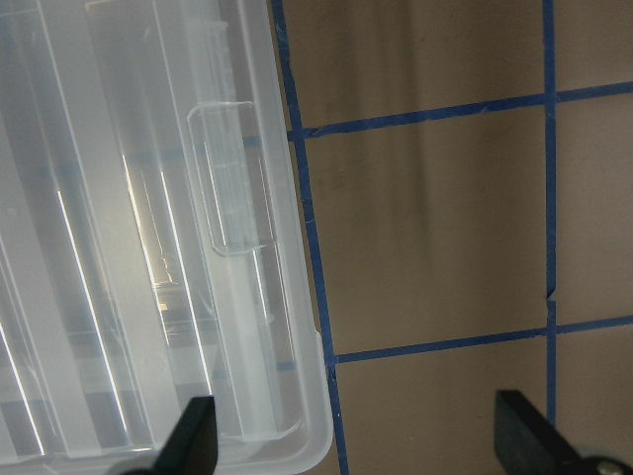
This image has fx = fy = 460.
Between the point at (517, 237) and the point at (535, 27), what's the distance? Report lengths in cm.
That's roughly 19.6 cm.
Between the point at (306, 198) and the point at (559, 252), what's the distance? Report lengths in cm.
That's roughly 26.3 cm.
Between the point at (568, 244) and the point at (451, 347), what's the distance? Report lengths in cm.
That's roughly 15.9 cm.
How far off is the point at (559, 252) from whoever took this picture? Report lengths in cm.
The depth is 46.7 cm.
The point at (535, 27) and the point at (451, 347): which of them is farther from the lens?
My answer is the point at (451, 347).
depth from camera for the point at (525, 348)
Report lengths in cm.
That's 49.5 cm.
